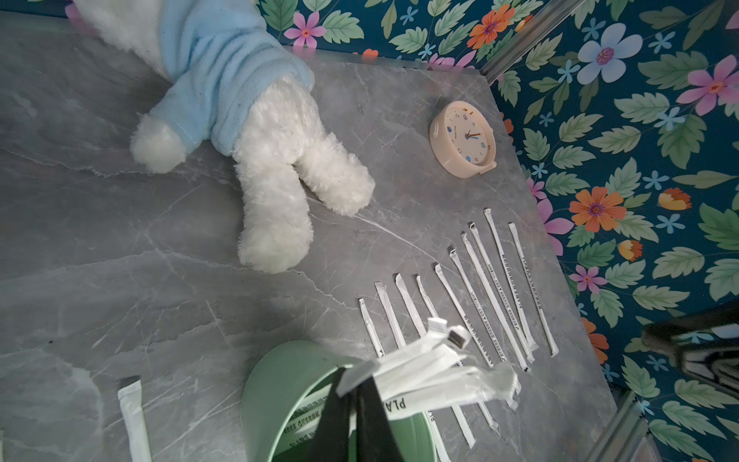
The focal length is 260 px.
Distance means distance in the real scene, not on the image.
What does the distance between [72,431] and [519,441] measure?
20.38 inches

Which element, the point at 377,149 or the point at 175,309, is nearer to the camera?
the point at 175,309

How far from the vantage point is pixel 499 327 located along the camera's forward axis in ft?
1.386

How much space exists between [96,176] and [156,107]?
94mm

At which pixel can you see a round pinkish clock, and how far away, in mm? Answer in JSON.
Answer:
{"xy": [462, 137], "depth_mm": 456}

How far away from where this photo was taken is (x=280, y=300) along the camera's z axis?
28.6cm

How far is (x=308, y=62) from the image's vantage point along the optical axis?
0.385 m

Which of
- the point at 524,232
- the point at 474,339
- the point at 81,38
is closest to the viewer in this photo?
the point at 81,38

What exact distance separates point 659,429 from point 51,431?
0.936 metres

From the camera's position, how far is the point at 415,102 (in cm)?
46.9

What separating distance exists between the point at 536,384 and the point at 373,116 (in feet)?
1.616

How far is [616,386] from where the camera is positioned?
22.29 inches

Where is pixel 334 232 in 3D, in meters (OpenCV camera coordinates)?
(-0.030, 0.000, 0.335)

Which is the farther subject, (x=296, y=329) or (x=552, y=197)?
(x=552, y=197)

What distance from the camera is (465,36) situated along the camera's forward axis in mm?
498

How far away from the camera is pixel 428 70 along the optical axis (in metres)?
0.513

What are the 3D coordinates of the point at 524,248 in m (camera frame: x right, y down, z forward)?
(0.328, 0.029, 0.505)

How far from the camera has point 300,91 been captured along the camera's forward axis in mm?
241
